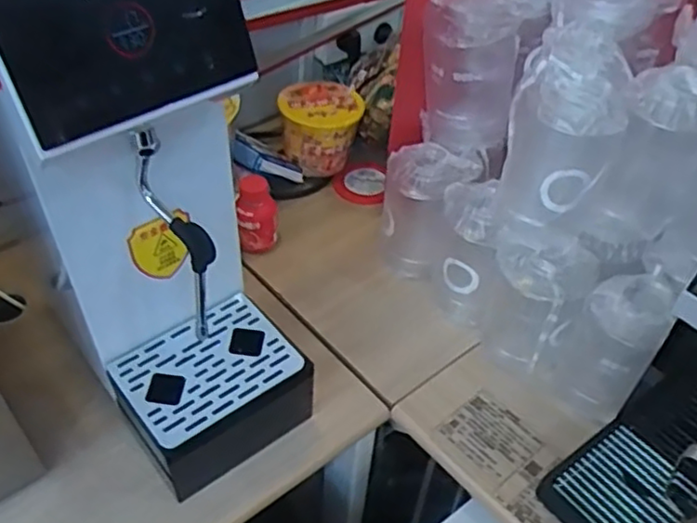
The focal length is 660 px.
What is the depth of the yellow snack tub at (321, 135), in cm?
105.8
